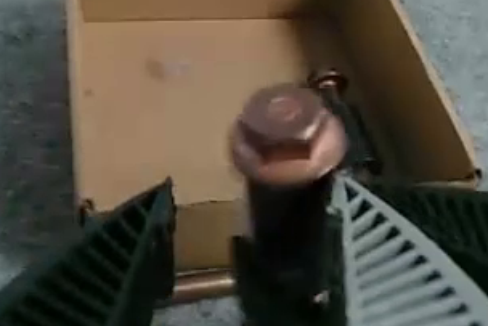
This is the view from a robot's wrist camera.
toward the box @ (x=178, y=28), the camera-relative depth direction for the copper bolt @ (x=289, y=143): farther
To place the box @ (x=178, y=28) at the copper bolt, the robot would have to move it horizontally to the right in the image.
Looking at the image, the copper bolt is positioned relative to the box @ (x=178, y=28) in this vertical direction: down.
